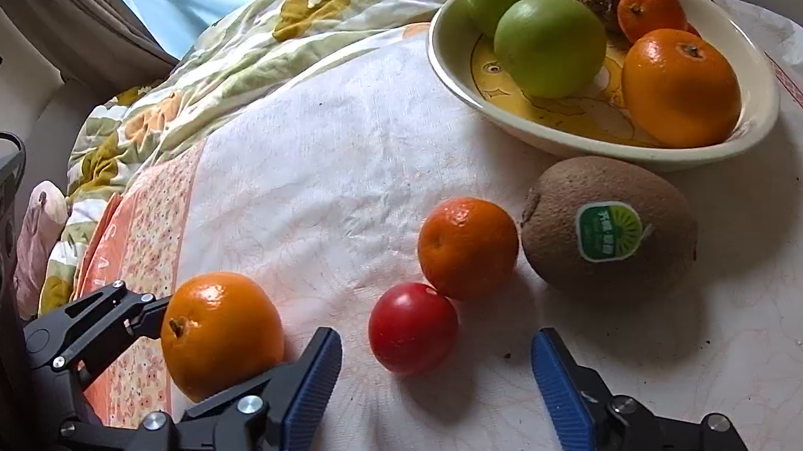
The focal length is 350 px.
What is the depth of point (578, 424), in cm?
7.0
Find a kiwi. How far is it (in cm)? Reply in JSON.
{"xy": [606, 232], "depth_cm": 9.6}
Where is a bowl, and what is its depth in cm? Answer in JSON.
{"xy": [594, 116], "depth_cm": 15.1}
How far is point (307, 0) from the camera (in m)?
0.68
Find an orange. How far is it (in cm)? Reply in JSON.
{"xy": [222, 335], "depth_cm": 11.1}
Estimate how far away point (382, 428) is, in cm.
12.2
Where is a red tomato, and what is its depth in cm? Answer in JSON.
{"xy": [412, 328], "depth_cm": 11.2}
